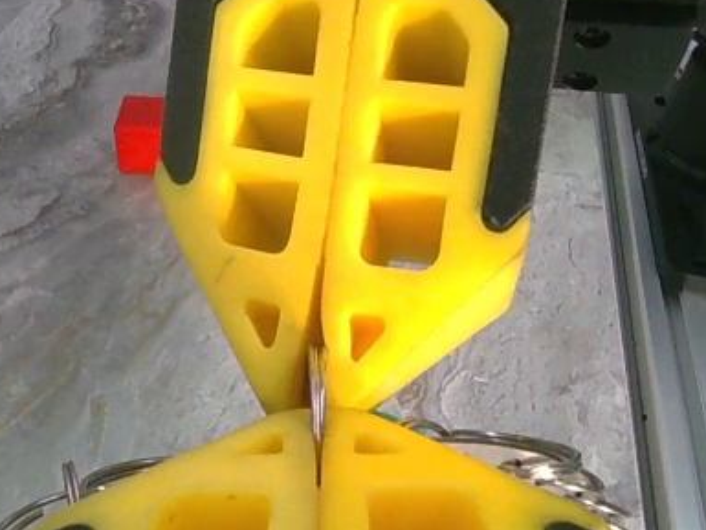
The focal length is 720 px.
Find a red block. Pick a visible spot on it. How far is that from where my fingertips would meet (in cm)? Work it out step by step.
Where the fingertips would meet: pixel (314, 451), depth ≈ 9.3 cm
Red block: pixel (142, 114), depth ≈ 36.0 cm
Ahead = object depth − fingertip depth = 36.0 − 9.3 = 26.7 cm
Right of the fingertips ≈ -8.2 cm
Down from the fingertips ≈ -6.8 cm
Distance = √(ahead² + right² + down²) = √(26.7² + (-8.2)² + (-6.8)²) = 28.7 cm
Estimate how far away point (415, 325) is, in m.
0.09
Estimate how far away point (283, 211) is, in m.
0.10
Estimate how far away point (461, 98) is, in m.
0.09
